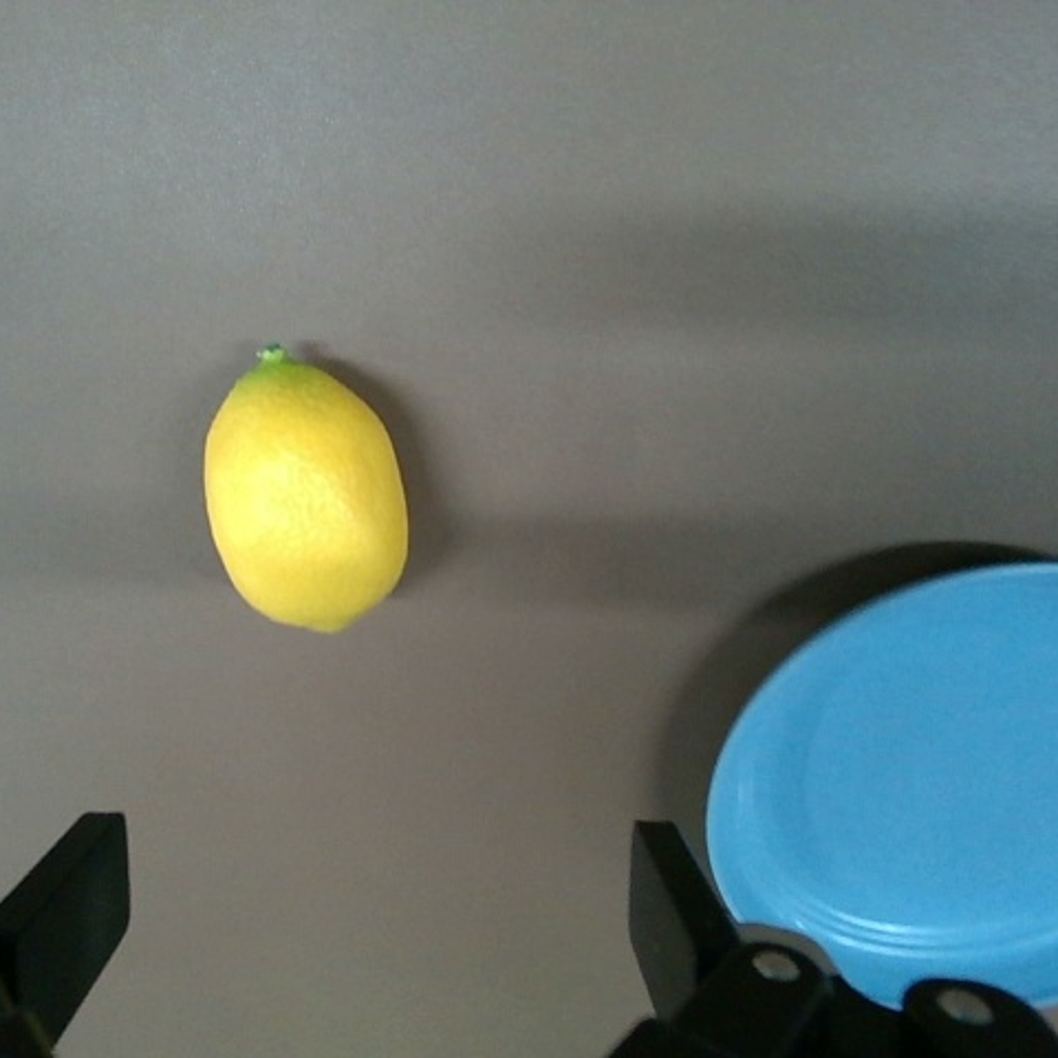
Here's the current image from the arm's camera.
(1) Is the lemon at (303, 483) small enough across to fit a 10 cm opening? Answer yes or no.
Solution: yes
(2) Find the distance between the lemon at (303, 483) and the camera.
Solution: approx. 24.9 cm
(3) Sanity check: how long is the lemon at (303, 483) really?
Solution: approx. 9.3 cm
